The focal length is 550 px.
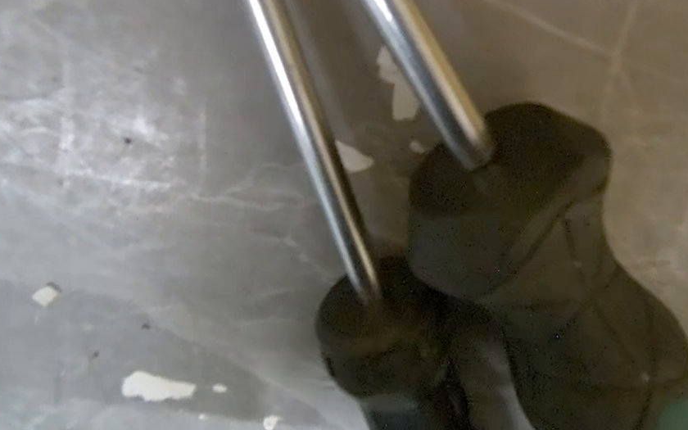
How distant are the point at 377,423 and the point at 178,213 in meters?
0.045

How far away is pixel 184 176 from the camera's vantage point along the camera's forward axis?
0.088 metres

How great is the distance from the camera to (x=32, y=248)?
0.093 m

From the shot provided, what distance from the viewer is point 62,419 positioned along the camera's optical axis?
0.365ft

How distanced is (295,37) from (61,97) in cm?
3.5

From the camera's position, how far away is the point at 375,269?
8.8 cm

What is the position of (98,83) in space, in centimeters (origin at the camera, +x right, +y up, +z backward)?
(-3.5, 1.8, -8.0)

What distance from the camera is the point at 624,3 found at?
78 millimetres

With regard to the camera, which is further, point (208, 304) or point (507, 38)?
point (208, 304)

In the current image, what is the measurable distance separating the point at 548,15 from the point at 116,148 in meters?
0.067

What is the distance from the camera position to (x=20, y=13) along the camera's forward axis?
75 mm

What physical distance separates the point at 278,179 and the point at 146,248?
2.5cm

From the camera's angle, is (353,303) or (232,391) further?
(232,391)

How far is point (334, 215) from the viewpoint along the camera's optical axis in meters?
0.086

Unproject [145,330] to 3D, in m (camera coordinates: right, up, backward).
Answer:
(-0.035, -0.019, -0.102)

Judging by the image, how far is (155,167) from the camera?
87 millimetres

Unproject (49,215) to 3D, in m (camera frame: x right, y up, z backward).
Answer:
(-0.046, 0.000, -0.090)

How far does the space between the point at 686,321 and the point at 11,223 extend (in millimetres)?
124

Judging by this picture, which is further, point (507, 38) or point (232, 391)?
point (232, 391)

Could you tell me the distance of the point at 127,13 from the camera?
75mm

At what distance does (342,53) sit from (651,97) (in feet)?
0.165
